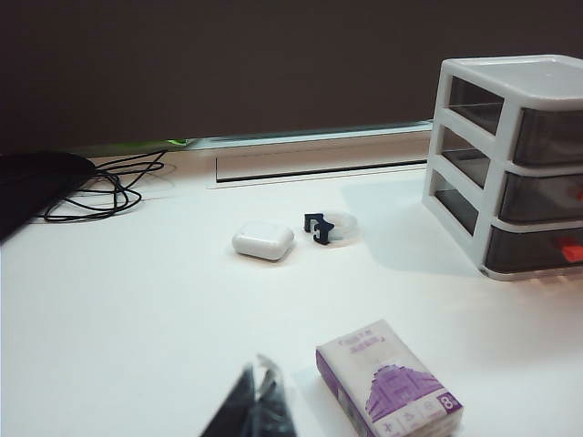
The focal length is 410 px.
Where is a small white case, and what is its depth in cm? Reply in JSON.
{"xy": [260, 238], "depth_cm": 39.4}
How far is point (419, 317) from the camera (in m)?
0.326
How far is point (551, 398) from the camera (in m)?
0.261
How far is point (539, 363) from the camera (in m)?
0.284
